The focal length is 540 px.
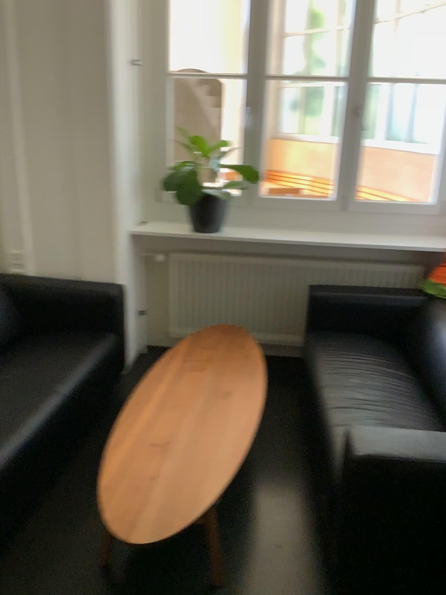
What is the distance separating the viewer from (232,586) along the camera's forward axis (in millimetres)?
1944

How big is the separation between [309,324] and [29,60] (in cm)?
214

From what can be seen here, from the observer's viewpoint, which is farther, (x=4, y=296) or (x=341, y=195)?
(x=341, y=195)

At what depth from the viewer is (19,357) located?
2720mm

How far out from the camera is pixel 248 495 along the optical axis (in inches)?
94.8

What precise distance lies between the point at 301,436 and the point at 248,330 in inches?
38.8

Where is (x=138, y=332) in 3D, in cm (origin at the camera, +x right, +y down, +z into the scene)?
(-59, 25, 382)

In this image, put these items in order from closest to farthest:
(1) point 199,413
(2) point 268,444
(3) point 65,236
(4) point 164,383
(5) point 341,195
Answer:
(1) point 199,413 → (4) point 164,383 → (2) point 268,444 → (3) point 65,236 → (5) point 341,195

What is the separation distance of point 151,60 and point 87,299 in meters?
1.62

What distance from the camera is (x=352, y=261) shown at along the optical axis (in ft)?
11.2

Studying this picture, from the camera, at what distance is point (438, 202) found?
135 inches

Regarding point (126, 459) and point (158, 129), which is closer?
point (126, 459)

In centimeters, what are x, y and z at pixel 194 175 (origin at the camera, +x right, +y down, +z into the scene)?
(-17, -74, 328)

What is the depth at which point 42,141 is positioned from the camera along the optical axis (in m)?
3.07

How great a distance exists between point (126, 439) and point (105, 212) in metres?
1.50

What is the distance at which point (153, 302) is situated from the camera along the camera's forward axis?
12.2ft

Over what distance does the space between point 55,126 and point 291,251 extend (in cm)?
157

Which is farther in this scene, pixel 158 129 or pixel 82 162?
pixel 158 129

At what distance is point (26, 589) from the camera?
6.25 ft

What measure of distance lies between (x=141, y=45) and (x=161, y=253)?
4.31ft

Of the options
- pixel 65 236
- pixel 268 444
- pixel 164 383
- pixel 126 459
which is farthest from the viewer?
pixel 65 236

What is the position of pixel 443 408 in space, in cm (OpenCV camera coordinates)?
(94, 48, 233)

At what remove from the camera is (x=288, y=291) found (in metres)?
3.53
